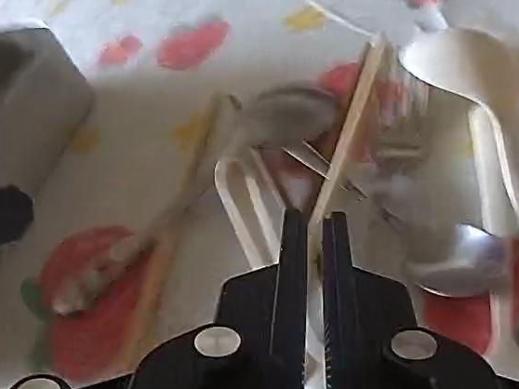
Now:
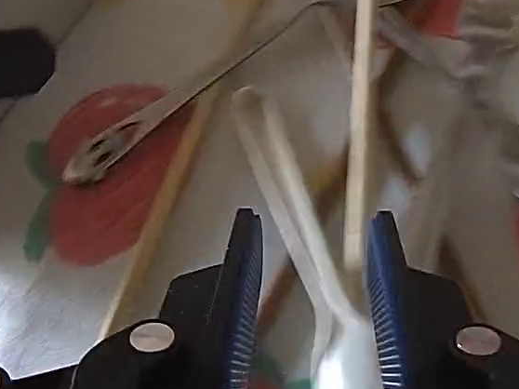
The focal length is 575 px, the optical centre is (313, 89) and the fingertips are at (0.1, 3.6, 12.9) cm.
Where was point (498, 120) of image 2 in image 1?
[403, 227]
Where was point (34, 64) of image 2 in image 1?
[16, 216]
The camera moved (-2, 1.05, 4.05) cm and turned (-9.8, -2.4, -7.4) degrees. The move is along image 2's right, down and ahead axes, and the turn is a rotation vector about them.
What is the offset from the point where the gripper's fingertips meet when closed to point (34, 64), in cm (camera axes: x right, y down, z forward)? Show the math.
Same point in image 1: (16, 216)
Lens distortion: too large to triangulate
Depth: about 13.7 cm
Right of the camera: about -7.3 cm
Down from the camera: about -0.6 cm
Offset = (right, down, depth) - fingertips = (-7.3, -0.6, 13.7) - (0.1, 3.6, 12.9) = (-7.4, -4.2, 0.8) cm
If I closed now, would that point be between the fingertips? no
